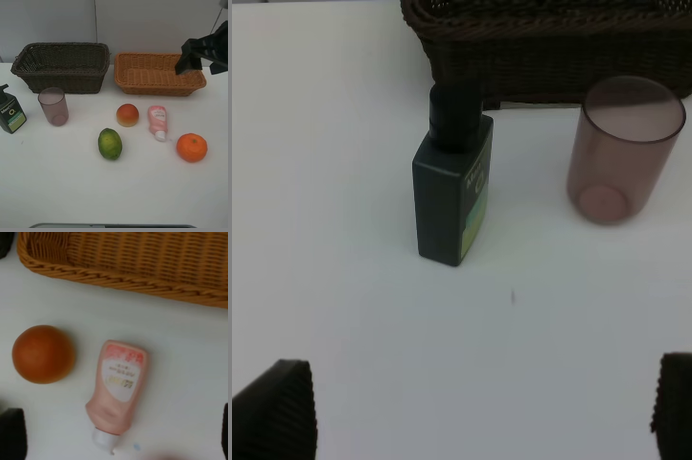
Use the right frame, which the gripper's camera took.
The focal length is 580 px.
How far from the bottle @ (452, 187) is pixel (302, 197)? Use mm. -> Roughly 167 millimeters.
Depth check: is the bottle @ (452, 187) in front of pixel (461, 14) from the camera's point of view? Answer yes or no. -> Yes.
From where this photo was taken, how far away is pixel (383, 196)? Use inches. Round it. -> Roughly 18 inches.
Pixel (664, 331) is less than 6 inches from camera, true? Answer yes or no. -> No.
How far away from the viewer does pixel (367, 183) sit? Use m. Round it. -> Roughly 0.47 meters.
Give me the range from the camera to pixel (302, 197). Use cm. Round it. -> Roughly 46 centimeters.
